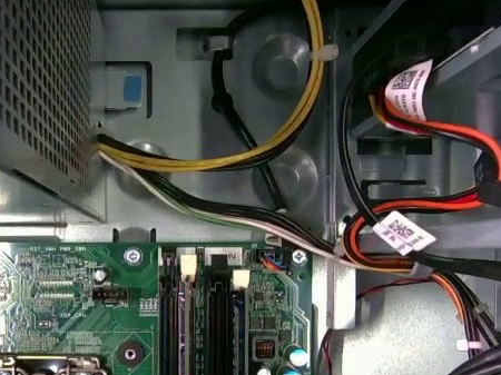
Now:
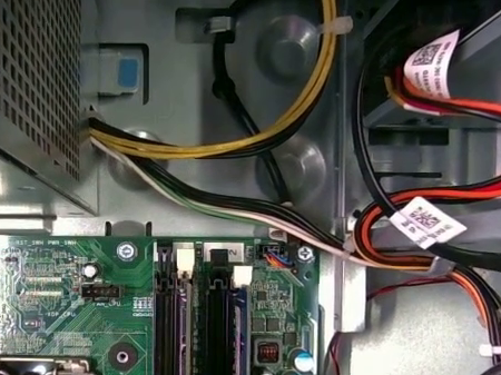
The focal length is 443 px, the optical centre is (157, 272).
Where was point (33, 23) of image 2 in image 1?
[54, 62]
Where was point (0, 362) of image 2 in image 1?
[17, 360]
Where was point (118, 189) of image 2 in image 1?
[123, 197]
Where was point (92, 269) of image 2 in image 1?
[102, 274]
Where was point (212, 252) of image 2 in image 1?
[212, 256]
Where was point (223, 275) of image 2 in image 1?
[223, 278]
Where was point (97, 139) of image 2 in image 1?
[105, 153]
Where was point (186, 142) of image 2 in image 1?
[188, 156]
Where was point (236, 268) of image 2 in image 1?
[235, 272]
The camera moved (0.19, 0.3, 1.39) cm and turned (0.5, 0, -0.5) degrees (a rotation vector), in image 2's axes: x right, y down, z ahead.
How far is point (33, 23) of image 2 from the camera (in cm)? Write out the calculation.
Match in image 1: (54, 62)
Lens distortion: small
Corrected for the turn = (54, 62) rotated by (-0.5, 0, 0.5) degrees = (56, 66)
Parallax in y = 66 − 23 = 43 px
Pixels from centre = 66 − 272 = -206 px
Depth = (focal length × move down − pixels from centre × move ahead) ÷ parallax = (443 × 0.3 − (-206) × 1.39) ÷ 43 = (132.9 − (-286.34)) ÷ 43 = 419.24 ÷ 43 = 9.7 cm
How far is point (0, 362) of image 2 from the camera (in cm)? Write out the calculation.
Match in image 1: (17, 360)
Lens distortion: small
Corrected for the turn = (17, 360) rotated by (-0.5, 0, 0.5) degrees = (16, 363)
Parallax in x = 16 − 0 = 16 px
Pixels from centre = 16 − 157 = -141 px
Depth = (focal length × move right − pixels from centre × move ahead) ÷ parallax = (443 × 0.19 − (-141) × 1.39) ÷ 16 = (84.17 − (-195.99)) ÷ 16 = 280.16 ÷ 16 = 17.5 cm
